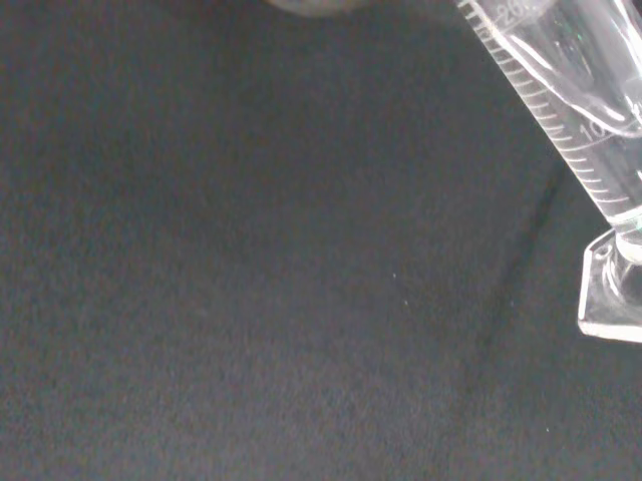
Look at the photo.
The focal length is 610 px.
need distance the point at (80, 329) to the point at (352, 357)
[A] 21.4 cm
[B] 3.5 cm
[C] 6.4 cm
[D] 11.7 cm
D

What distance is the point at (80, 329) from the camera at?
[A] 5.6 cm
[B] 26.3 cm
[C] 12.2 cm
B

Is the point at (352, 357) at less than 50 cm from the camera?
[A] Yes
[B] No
A

